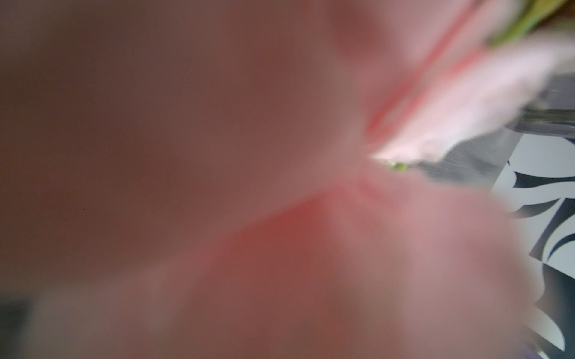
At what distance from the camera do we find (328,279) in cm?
4.5

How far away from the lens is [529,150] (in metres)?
0.562

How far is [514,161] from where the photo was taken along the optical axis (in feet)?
1.910

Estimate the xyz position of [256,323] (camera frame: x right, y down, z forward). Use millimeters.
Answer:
(-7, 27, 38)

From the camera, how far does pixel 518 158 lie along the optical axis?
1.891 feet

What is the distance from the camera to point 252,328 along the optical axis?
1.48 inches

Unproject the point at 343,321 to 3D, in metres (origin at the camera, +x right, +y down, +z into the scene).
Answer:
(0.010, 0.030, 0.043)

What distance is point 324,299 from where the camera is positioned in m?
0.044

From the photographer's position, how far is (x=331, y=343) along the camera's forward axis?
0.057 m

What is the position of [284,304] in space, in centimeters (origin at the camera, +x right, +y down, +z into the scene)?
(-0.2, 2.5, 4.1)

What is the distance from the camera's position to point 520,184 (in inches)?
22.39

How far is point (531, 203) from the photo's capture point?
1.811 ft
